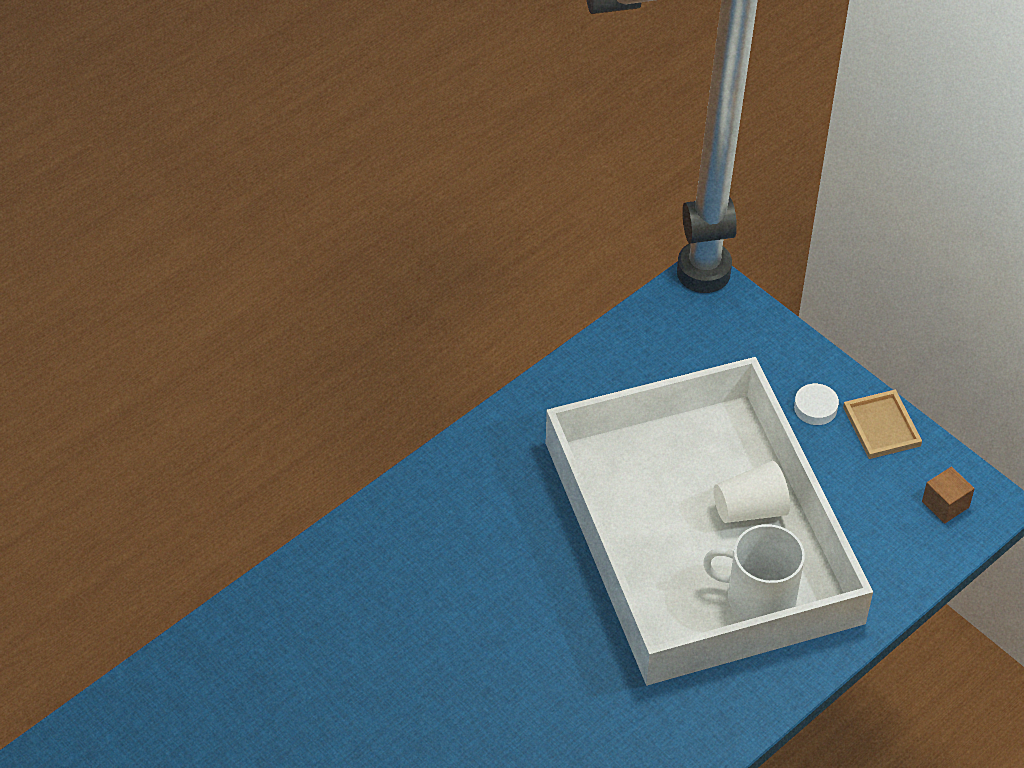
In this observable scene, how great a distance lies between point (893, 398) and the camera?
3.221m

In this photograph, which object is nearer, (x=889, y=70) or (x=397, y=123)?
(x=889, y=70)

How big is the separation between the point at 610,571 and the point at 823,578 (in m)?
0.286

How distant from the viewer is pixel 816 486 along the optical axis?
3.041 meters

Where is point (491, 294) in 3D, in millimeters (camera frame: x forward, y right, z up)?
(4405, -39, 169)

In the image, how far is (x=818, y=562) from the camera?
10.020 feet

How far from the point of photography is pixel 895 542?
3.078m

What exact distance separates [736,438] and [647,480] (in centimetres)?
14.3

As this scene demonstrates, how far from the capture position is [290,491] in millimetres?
4119

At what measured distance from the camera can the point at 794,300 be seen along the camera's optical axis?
440.1cm

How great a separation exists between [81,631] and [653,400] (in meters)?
1.264

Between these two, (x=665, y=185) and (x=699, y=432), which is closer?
(x=699, y=432)

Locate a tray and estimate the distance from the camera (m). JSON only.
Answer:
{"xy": [882, 424], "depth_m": 3.196}

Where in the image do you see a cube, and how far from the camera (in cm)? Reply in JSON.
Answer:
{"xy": [948, 494], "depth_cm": 307.2}

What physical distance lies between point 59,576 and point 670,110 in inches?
61.99

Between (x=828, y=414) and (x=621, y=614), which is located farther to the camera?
(x=828, y=414)

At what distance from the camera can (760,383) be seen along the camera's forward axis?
10.342 feet

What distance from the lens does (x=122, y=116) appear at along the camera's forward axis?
4.690 metres

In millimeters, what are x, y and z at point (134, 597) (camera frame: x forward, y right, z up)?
(3979, -644, -364)
